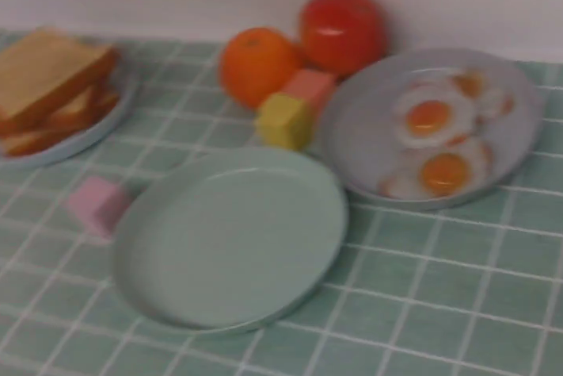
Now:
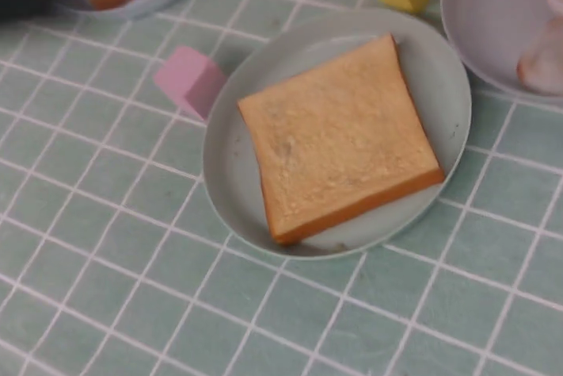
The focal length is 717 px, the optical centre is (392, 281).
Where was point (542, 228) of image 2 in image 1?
[411, 299]
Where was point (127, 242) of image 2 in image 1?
[31, 341]
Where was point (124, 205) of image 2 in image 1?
[29, 310]
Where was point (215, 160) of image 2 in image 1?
[122, 264]
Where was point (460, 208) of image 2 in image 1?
[342, 289]
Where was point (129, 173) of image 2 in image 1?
[34, 285]
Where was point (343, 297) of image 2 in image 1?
[241, 366]
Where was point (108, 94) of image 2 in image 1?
[16, 223]
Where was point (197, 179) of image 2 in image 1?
[102, 284]
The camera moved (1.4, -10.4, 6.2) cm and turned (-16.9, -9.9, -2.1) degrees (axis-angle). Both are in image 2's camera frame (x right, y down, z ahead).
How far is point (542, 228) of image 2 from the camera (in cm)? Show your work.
Match in image 1: (411, 299)
Lens distortion: small
Corrected for the turn = (411, 299) rotated by (16.9, 9.9, 2.1) degrees = (544, 83)
Parallax in y = 83 − 228 = -145 px
Pixels from centre = 83 − 281 = -198 px
Depth = (focal length × move down − pixels from centre × move ahead) ÷ parallax = (717 × (-10.4) − (-198) × 6.2) ÷ (-145) = (-7456.8 − (-1227.6)) ÷ (-145) = -6229.2 ÷ (-145) = 43.0 cm
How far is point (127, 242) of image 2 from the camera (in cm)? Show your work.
Match in image 1: (31, 341)
Lens distortion: small
Corrected for the turn = (31, 341) rotated by (16.9, 9.9, 2.1) degrees = (172, 119)
Parallax in y = 119 − 242 = -123 px
Pixels from centre = 119 − 281 = -162 px
Depth = (focal length × move down − pixels from centre × move ahead) ÷ parallax = (717 × (-10.4) − (-162) × 6.2) ÷ (-123) = (-7456.8 − (-1004.4)) ÷ (-123) = -6452.4 ÷ (-123) = 52.5 cm
